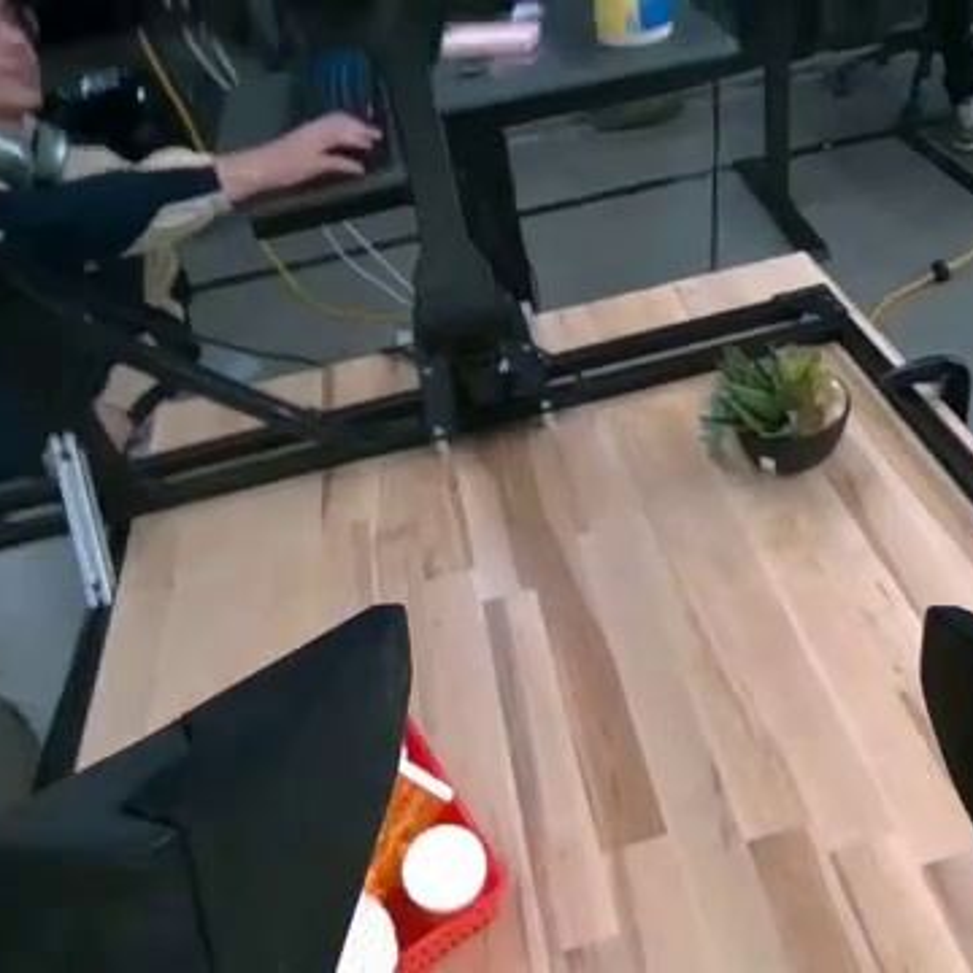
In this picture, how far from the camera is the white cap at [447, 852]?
The range from the camera to the white cap at [447, 852] is 48.2 cm.
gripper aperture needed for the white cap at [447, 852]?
The span of the white cap at [447, 852] from edge to edge is 4.4 cm.
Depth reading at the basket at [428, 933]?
Relative to the camera, the basket at [428, 933] sits at a depth of 48.7 cm.
